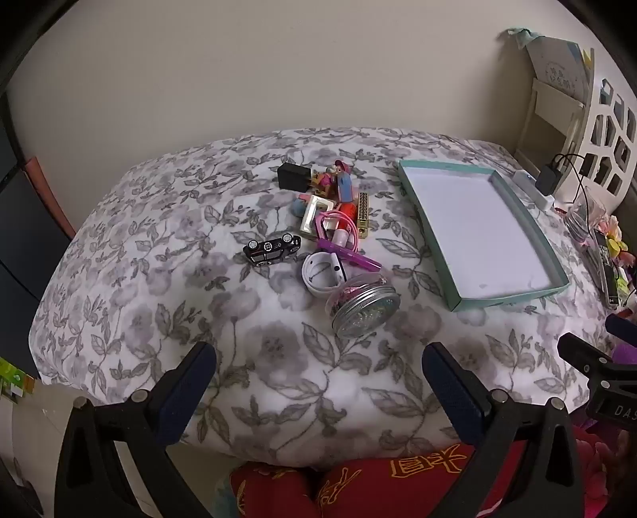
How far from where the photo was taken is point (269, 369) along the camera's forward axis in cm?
23.1

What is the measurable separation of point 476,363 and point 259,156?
1.813ft

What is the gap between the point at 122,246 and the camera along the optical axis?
0.369 m

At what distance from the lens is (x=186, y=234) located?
363 mm

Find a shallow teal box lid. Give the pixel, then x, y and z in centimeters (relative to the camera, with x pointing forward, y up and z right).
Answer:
(458, 191), at (37.6, 15.0, 25.7)

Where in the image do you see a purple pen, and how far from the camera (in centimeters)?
(350, 255), 28.2 centimeters

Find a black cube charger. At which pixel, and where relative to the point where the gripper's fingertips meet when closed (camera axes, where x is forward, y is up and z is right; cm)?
[294,176], offset (24.8, 19.4, -3.8)

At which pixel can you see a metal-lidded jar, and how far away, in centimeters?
(364,309), 20.8 centimeters

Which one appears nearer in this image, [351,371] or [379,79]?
[351,371]

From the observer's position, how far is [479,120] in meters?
0.495

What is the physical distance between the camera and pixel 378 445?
0.579 ft

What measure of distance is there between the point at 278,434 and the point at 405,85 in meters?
0.746

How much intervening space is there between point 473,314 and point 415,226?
0.152 meters

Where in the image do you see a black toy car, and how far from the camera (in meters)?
(273, 249), 0.292 meters

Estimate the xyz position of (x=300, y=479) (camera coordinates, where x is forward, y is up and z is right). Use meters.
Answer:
(0.162, -0.185, -0.015)

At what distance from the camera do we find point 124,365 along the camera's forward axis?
0.232 metres

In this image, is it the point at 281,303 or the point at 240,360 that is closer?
the point at 240,360

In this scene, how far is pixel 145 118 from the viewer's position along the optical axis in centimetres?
52.3

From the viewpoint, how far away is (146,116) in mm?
519

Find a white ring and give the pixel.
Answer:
(321,275)

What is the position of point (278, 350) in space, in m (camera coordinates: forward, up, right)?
(0.243, -0.079, -0.040)

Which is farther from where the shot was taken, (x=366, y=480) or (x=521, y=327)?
(x=521, y=327)

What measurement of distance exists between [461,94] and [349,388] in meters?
0.745
